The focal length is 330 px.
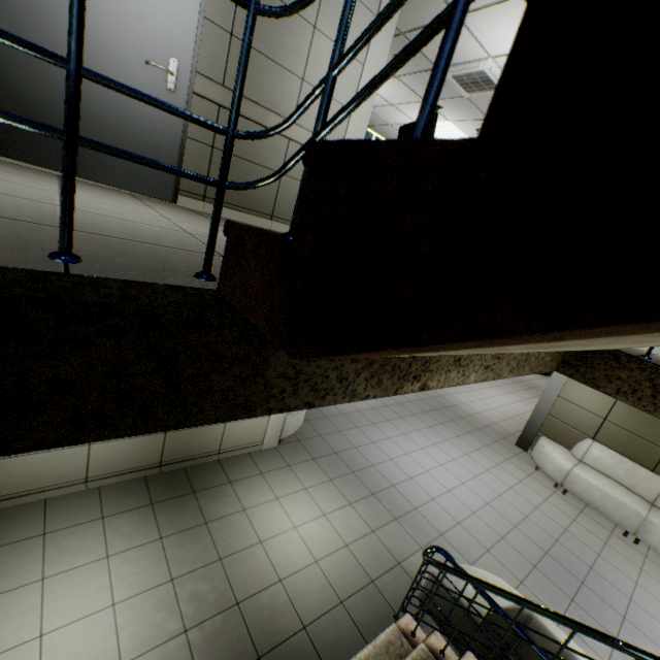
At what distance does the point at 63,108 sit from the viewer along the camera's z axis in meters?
2.44

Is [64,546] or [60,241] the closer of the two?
[60,241]

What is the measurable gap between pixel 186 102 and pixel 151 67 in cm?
30

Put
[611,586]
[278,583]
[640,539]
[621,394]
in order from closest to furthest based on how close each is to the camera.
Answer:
1. [621,394]
2. [278,583]
3. [611,586]
4. [640,539]

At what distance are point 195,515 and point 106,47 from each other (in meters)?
4.66

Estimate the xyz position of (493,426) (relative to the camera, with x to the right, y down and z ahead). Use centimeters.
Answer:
(444, 262, 896)

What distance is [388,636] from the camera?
3.26m

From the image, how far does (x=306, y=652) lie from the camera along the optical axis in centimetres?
311

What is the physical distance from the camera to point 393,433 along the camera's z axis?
7168 millimetres

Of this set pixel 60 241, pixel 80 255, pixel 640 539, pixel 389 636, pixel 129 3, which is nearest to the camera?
pixel 60 241

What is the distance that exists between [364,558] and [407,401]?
5083 mm

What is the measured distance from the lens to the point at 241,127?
3439mm

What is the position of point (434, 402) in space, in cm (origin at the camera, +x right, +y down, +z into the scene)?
(296, 206, 933)

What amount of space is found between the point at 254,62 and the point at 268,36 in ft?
0.93

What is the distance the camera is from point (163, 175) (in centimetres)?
281

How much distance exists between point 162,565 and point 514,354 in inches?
156

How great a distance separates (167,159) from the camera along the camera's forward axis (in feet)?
9.11

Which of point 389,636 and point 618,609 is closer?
point 389,636

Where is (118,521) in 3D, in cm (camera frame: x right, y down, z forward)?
(-241, 217, 375)

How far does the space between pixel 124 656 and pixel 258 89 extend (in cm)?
531

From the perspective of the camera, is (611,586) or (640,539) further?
(640,539)

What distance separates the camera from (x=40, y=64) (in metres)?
2.32

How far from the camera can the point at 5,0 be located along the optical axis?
2156mm
